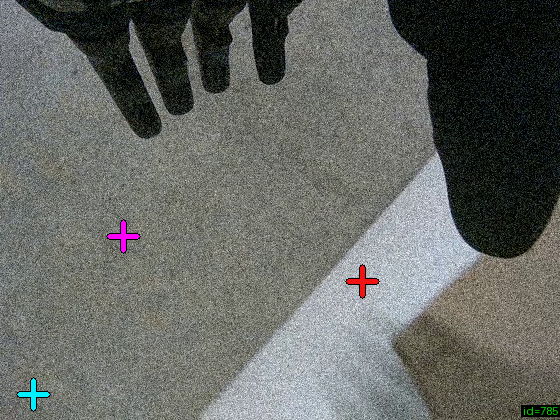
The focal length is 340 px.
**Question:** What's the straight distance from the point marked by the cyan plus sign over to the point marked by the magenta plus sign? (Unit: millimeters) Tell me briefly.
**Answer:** Around 246 millimetres, point to point.

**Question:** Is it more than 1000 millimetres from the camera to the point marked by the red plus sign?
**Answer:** no

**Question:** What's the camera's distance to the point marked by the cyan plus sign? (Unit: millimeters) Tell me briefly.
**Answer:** 474 millimetres or so.

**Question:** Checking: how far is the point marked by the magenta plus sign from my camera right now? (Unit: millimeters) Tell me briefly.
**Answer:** Maybe 505 millimetres.

